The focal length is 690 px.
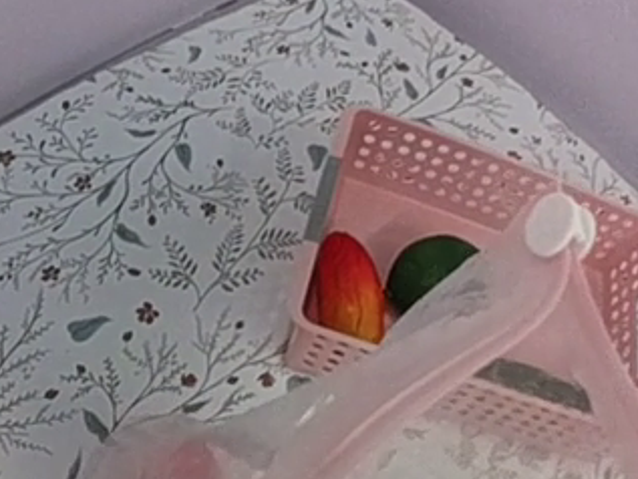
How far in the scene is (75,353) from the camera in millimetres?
458

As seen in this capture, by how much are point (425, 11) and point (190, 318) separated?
547 mm

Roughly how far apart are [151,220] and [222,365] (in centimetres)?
13.5

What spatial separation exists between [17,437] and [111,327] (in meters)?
0.106

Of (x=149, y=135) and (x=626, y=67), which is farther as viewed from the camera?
(x=626, y=67)

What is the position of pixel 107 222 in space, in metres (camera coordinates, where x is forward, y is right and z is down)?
(0.525, -0.166, -0.015)

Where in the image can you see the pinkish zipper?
[413, 377]

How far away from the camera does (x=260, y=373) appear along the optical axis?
0.484m

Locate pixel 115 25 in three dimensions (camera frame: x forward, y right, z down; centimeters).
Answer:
(62.0, -18.9, -21.0)

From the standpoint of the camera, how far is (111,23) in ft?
2.008

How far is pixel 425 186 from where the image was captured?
588 millimetres

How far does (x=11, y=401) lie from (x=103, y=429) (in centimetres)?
6.9

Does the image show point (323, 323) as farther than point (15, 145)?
No

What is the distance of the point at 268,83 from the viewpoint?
653mm

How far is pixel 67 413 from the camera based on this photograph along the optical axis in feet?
1.419

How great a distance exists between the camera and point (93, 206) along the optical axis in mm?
530

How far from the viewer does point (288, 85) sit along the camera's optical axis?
656mm

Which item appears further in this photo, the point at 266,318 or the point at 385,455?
the point at 266,318
